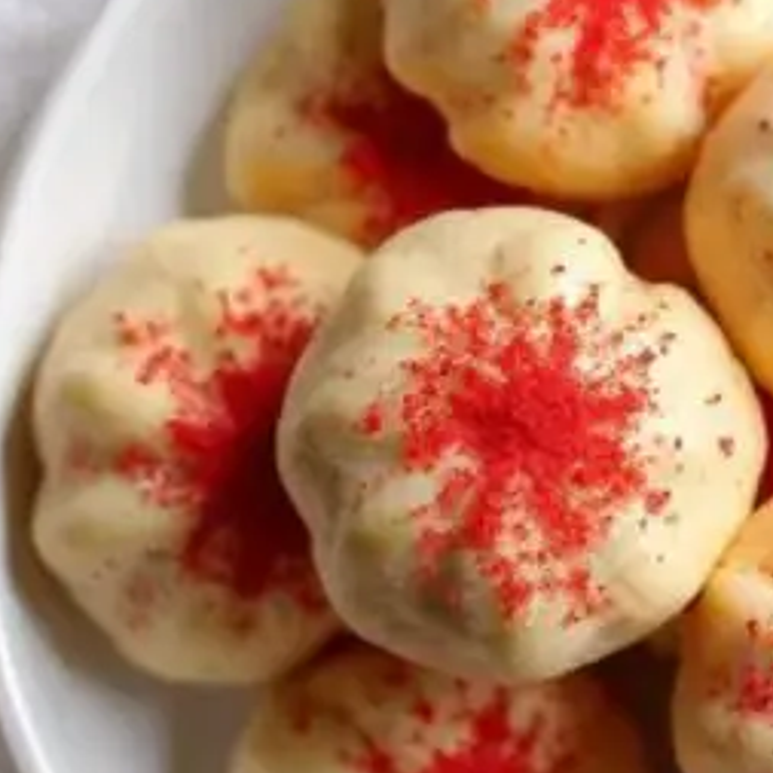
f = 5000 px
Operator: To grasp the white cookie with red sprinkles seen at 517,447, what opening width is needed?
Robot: ~53 mm.
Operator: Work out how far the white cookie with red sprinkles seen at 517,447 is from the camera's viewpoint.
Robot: ~574 mm.
